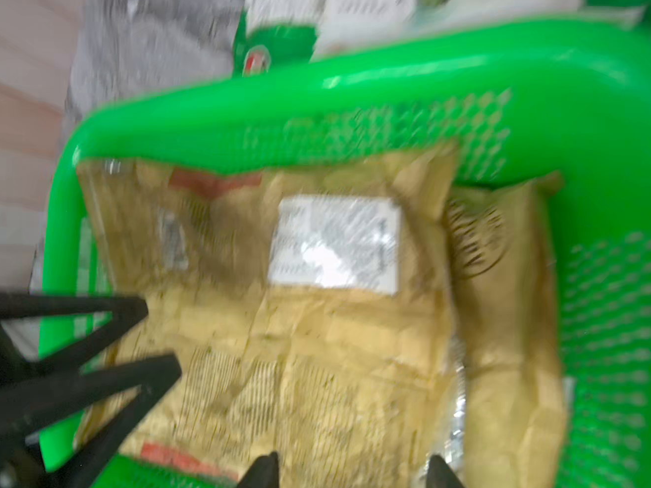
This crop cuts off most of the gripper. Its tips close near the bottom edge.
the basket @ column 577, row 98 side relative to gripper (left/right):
right
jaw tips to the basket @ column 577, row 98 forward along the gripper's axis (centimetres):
7.1
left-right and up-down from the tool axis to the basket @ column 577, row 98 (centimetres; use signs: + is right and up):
[7.9, 9.0]
